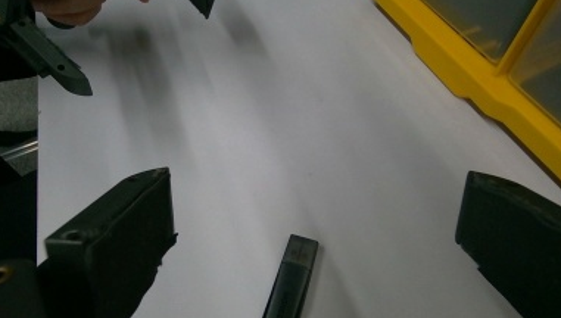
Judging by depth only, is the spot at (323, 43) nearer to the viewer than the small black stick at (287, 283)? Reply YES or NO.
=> NO
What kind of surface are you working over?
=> A plain, whitish tabletop
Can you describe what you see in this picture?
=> Two dark gripper jaws frame a pale surface with a small dark rectangular object at the bottom, part of a yellow-framed item at the upper right, and a hand and other dark parts at the upper left.
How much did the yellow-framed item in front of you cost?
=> I can't tell from a photo.
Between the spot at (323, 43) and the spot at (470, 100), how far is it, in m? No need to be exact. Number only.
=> 0.12
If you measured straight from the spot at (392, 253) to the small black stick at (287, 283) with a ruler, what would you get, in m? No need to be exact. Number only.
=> 0.06
